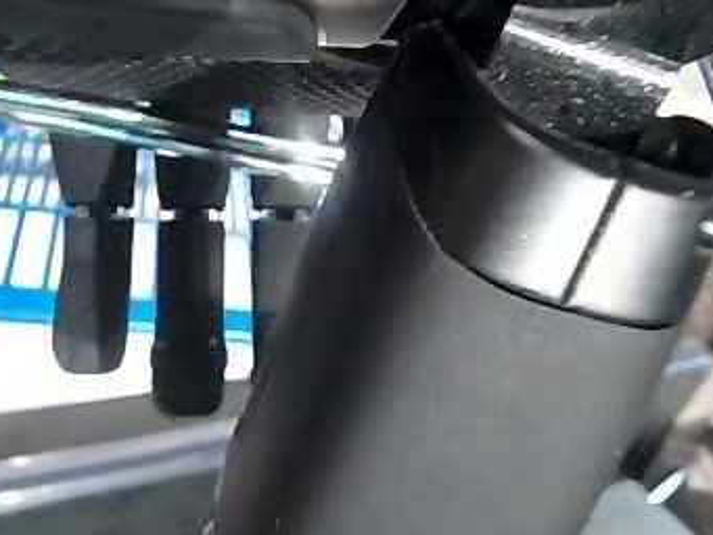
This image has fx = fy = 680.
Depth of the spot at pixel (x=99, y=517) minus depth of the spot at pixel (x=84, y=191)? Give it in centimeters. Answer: The spot at pixel (x=99, y=517) is farther by 59.8 cm.
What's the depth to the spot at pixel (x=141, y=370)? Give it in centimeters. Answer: Somewhere near 84.9 cm.
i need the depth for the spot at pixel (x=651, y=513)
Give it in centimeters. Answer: It's about 139.0 cm away.
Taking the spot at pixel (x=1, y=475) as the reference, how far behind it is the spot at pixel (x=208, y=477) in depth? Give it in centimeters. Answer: Looks like 11.2 cm.
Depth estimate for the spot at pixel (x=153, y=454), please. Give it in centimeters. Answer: Estimated at 77.2 cm.
